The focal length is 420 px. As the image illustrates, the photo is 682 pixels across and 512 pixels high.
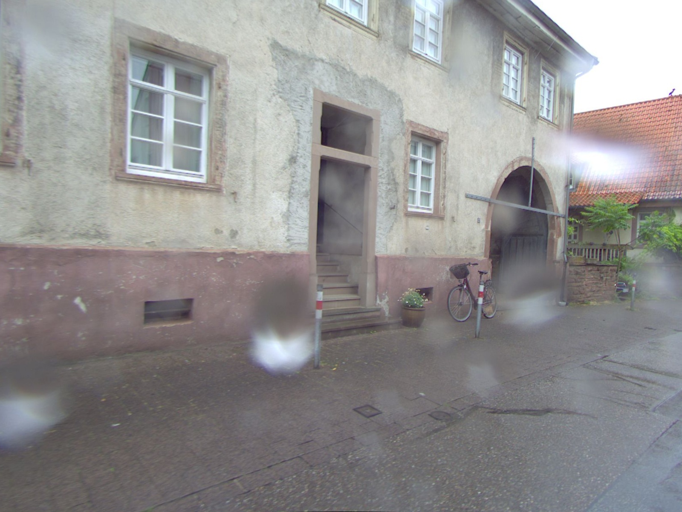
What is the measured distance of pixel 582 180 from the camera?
72.6 ft

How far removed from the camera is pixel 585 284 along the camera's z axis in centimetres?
1381

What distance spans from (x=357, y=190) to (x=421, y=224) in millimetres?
1461

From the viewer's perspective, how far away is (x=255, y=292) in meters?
5.92

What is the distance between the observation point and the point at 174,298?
5398 millimetres

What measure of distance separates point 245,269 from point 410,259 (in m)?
3.53

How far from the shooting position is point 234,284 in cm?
568

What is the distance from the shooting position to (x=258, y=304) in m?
5.94

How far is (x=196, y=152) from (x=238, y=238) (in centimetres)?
121

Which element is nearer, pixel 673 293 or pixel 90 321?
pixel 90 321

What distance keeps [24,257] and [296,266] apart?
327 cm

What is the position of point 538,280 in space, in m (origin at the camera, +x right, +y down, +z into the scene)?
(6.09, 0.74, 12.90)

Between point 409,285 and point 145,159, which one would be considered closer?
point 145,159

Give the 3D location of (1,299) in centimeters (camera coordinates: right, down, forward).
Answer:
(-330, 41, 412)

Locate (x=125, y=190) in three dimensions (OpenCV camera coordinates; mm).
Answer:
(-2477, -718, 4860)

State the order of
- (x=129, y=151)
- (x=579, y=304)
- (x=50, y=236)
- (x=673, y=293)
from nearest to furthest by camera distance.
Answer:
(x=50, y=236)
(x=129, y=151)
(x=579, y=304)
(x=673, y=293)

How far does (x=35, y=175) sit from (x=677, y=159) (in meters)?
24.8

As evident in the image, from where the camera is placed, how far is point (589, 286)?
13.9 meters

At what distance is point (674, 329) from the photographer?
8930 millimetres

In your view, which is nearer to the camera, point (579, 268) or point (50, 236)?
point (50, 236)

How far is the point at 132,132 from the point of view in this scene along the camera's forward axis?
5.35 metres

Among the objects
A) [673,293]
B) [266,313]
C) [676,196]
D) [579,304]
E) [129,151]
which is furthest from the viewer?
[676,196]

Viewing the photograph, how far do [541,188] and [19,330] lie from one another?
40.7 feet
